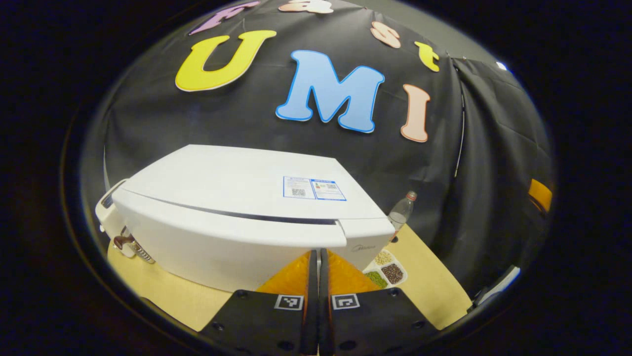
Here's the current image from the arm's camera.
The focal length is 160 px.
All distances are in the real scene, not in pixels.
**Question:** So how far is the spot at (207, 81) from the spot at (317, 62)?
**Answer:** 36.7 cm.

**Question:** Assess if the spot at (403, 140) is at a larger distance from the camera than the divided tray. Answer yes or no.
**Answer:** Yes.

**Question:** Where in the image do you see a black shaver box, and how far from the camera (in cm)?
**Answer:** This image doesn't seem to have a black shaver box in it.

